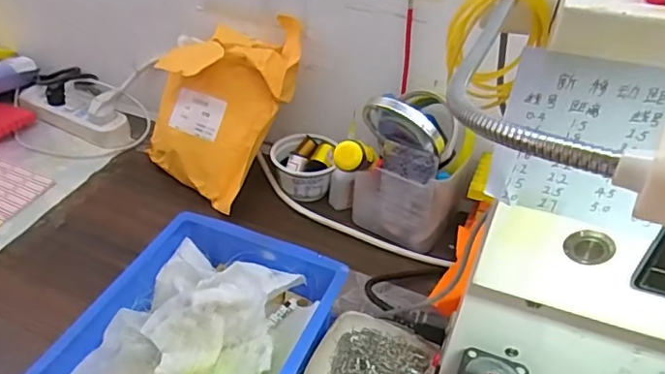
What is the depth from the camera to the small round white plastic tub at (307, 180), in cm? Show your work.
Edges: (302, 133), (302, 202)
True size across the line of sight ≈ 8.3 cm
Size in pixels = 202 − 133 = 69 px
Focal length ≈ 540 px
Distance from the camera = focal length × true size / size in pixels = 540 × 8.3 / 69 = 65.0 cm
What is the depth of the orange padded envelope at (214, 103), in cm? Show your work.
Edges: (286, 14), (192, 189)
True size across the line of sight ≈ 23.0 cm
Size in pixels = √((286 − 192)² + (189 − 14)²) = 199 px
Distance from the camera = focal length × true size / size in pixels = 540 × 23.0 / 199 = 62.4 cm
